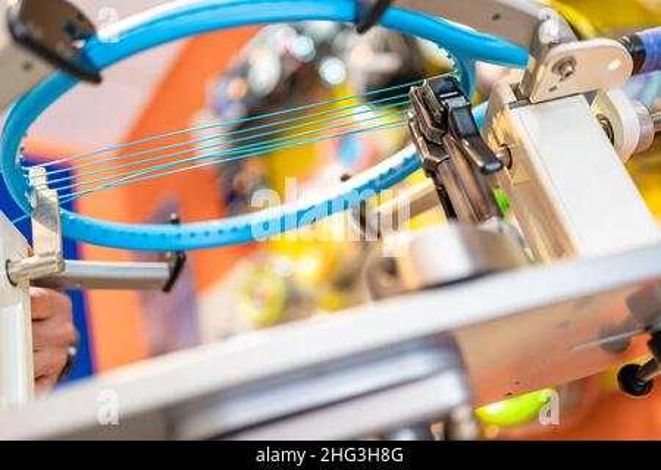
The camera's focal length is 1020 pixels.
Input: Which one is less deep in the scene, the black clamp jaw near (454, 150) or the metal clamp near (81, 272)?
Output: The black clamp jaw
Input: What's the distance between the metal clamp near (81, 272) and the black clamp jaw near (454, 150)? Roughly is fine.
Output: 12 inches
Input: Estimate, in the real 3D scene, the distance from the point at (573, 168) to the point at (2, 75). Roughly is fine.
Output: 13 inches
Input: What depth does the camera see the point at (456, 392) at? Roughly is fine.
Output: 20 inches
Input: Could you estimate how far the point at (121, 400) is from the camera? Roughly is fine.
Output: 19 inches
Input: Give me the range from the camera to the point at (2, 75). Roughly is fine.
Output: 22 inches
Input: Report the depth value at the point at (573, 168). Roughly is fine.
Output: 23 inches
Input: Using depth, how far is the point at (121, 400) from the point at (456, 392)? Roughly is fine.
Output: 7 inches
